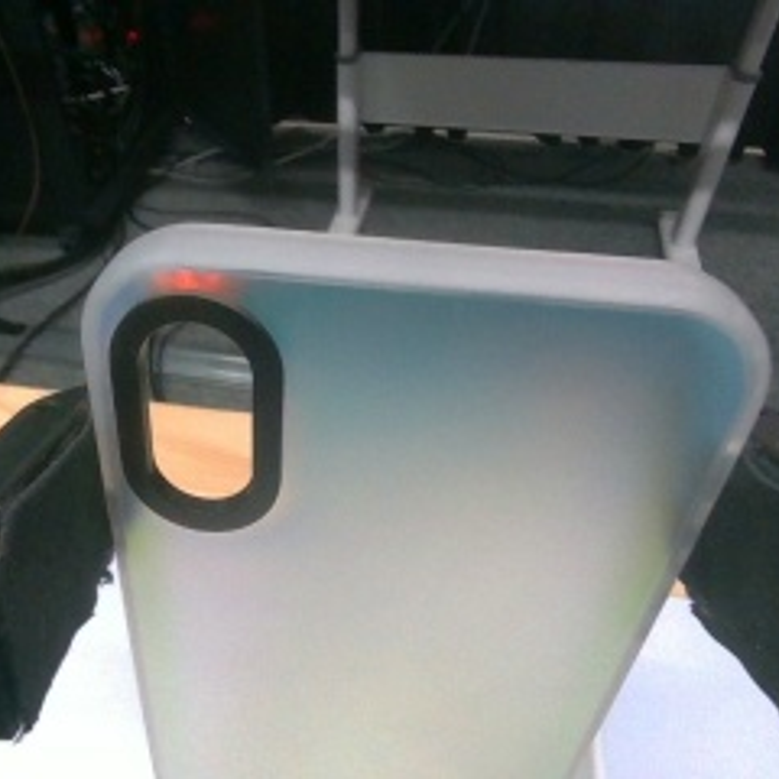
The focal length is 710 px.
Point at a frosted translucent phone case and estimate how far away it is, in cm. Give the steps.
Position in the image: (472, 569)
Edge pixels: (108, 498), (715, 498)
Size in the image = 715 - 108 = 607 px
True size ≈ 6.9 cm
Depth = focal length · true size / size in the image = 710 · 6.9 / 607 = 8.1 cm
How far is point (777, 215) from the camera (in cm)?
169.7
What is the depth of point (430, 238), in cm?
166.8
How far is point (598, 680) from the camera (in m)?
0.092
